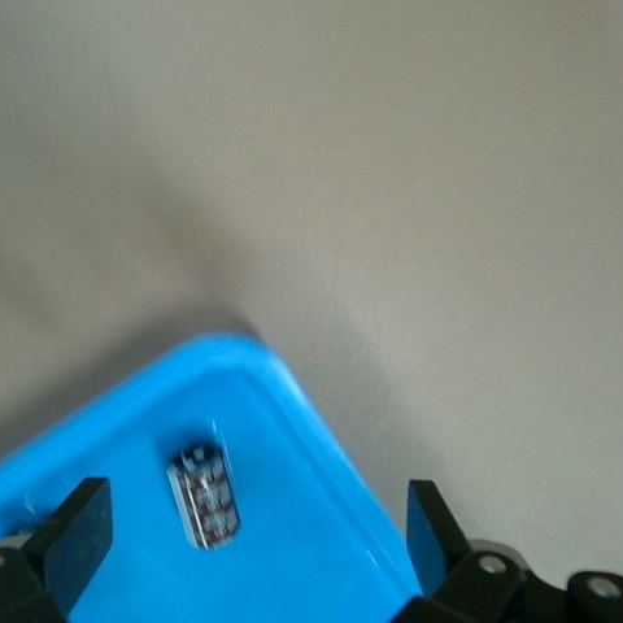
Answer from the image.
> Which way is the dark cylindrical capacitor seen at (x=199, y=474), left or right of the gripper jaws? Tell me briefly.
Looks like left.
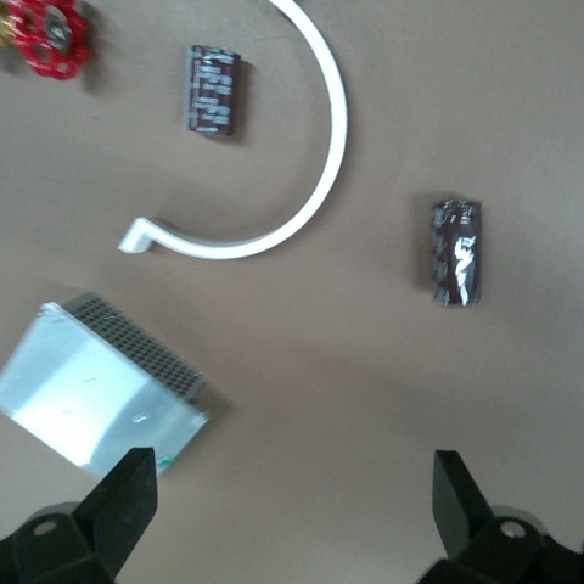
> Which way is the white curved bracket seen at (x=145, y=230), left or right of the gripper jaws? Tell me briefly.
Looks like left.
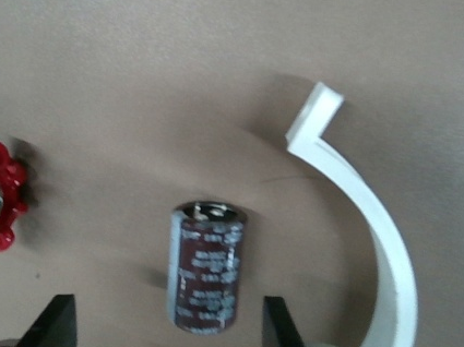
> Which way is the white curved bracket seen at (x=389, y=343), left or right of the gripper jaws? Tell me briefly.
Looks like right.
